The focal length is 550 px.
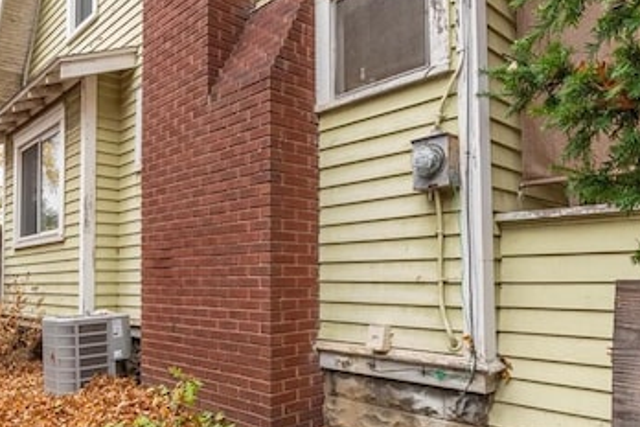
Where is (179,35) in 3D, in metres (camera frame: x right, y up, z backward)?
(-1.31, 1.63, -5.23)

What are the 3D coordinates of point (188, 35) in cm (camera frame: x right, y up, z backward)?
(-120, 159, -511)

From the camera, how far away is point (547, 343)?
10.7ft

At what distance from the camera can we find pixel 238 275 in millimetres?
4253

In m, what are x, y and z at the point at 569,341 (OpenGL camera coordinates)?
(1.44, -0.75, -3.17)

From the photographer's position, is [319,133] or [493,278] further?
[319,133]

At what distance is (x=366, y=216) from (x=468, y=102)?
1.06 metres

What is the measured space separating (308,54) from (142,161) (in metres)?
2.07

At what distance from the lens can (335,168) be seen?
171 inches

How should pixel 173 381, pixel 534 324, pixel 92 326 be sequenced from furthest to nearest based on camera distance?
pixel 92 326 > pixel 173 381 > pixel 534 324

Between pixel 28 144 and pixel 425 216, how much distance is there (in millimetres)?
7007

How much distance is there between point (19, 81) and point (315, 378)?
8210mm

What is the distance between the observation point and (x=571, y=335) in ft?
10.4

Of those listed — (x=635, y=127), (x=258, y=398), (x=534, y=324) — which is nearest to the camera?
(x=635, y=127)

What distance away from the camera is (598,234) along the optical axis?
310 centimetres

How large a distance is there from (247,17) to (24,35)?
19.9 feet

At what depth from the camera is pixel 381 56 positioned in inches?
165

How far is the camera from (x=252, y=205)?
165 inches

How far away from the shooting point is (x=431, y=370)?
3.55 metres

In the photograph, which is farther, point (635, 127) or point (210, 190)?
point (210, 190)

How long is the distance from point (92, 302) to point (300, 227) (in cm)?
361

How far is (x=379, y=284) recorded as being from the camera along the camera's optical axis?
12.9 ft
